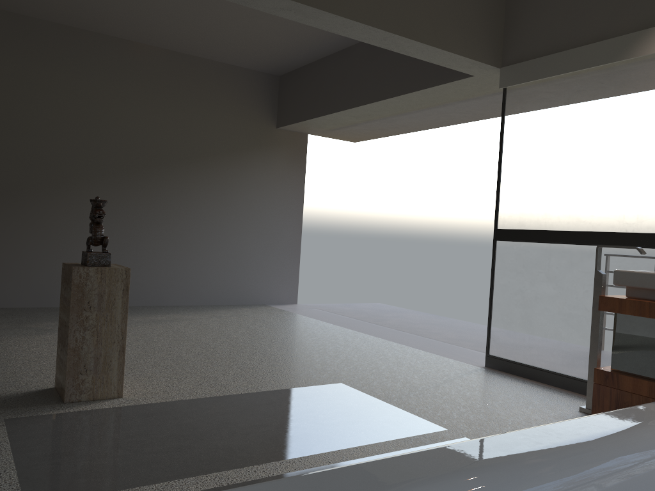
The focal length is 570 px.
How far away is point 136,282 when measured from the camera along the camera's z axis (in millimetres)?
6518

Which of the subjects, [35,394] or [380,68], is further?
[380,68]

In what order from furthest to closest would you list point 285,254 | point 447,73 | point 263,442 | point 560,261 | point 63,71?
point 285,254
point 560,261
point 63,71
point 447,73
point 263,442

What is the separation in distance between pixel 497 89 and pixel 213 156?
11.6 ft

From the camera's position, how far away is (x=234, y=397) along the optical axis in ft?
10.4

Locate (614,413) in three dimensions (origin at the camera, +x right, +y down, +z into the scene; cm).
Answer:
(78, 47, 154)

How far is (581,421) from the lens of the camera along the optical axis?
4.73 feet

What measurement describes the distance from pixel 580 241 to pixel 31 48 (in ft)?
18.1

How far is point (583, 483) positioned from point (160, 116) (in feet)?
20.5

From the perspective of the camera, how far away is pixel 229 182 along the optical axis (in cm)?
710

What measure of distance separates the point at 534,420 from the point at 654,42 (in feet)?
7.69

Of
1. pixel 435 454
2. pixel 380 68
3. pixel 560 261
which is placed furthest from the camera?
pixel 560 261

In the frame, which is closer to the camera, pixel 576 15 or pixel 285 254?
pixel 576 15

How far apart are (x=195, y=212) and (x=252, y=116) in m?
1.44

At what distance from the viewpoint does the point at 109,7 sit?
5460 millimetres

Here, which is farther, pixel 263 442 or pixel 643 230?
pixel 643 230

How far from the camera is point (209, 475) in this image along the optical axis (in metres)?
2.15

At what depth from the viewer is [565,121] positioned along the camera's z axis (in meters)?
6.51

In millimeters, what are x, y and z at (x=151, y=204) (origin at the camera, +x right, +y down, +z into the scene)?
(-2036, -413, 6578)

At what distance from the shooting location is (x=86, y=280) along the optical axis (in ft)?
9.58

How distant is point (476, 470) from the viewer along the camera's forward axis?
1086mm

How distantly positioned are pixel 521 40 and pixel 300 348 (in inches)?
116

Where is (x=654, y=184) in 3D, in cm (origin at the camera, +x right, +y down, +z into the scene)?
(325, -55, 565)
